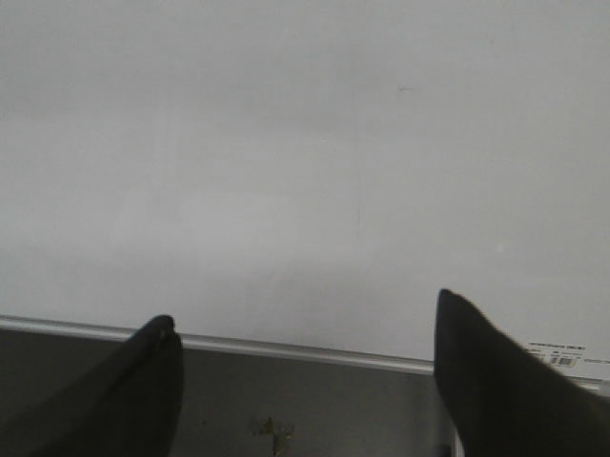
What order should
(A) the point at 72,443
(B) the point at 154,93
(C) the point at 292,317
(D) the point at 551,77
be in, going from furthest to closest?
1. (C) the point at 292,317
2. (B) the point at 154,93
3. (D) the point at 551,77
4. (A) the point at 72,443

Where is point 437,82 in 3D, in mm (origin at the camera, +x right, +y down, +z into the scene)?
(76, -81, 278)

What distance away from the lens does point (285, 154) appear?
316 millimetres

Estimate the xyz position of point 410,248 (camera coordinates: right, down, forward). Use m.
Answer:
(0.076, 0.023, 0.347)

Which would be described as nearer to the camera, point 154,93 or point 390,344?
point 154,93

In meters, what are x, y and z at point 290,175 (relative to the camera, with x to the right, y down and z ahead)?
(-0.013, -0.030, 0.325)

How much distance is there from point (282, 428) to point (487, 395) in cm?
97.4

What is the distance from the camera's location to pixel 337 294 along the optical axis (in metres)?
0.380

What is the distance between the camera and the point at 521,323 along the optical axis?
1.235 feet

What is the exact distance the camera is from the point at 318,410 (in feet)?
3.236

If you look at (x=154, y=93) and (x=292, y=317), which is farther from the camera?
(x=292, y=317)

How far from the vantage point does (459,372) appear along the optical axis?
0.334 ft

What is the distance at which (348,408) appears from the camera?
989 mm

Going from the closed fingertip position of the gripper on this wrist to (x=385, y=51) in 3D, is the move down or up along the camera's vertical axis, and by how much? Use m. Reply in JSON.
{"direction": "up", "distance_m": 0.128}

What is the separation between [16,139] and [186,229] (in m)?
0.133

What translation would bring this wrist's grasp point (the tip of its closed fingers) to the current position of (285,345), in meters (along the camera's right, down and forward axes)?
(-0.021, 0.082, 0.302)

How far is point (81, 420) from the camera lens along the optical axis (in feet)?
0.233

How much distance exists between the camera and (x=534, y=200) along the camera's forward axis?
0.316 meters

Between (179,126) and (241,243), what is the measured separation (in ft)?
0.332

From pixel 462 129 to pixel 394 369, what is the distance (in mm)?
226

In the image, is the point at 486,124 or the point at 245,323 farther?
the point at 245,323

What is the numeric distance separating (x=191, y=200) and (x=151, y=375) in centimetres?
26.2

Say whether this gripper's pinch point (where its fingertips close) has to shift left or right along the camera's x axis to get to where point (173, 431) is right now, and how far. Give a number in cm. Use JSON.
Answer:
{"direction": "left", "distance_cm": 3.2}

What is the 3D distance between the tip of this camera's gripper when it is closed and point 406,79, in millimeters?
206

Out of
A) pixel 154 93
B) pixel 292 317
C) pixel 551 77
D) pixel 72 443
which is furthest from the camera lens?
pixel 292 317

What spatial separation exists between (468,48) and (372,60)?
5.4 cm

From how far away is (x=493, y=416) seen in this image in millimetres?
87
